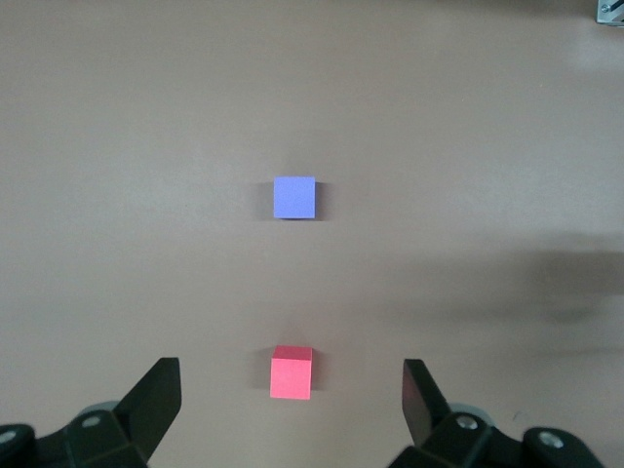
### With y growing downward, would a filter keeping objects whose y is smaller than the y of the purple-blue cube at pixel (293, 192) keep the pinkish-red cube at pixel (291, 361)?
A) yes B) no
B

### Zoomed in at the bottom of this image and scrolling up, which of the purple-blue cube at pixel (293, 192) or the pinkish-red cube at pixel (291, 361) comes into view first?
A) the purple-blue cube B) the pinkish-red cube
B

